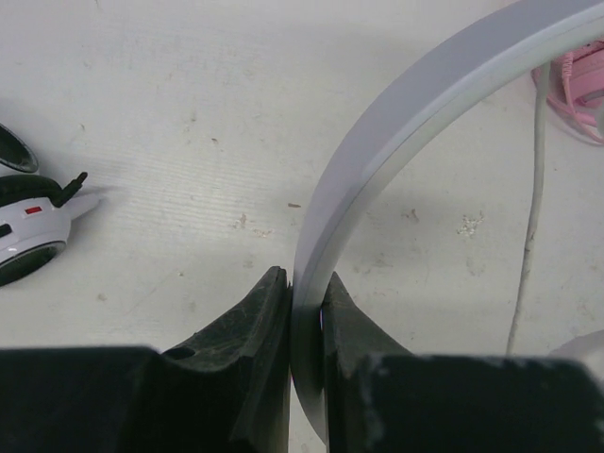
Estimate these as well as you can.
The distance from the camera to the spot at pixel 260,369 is 7.7 centimetres.
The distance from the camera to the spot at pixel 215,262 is 39.0 centimetres.
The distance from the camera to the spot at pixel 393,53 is 42.5 centimetres.
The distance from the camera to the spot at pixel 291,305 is 11.6 centimetres.
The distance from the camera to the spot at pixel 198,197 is 38.9 centimetres.
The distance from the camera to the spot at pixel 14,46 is 36.6 centimetres.
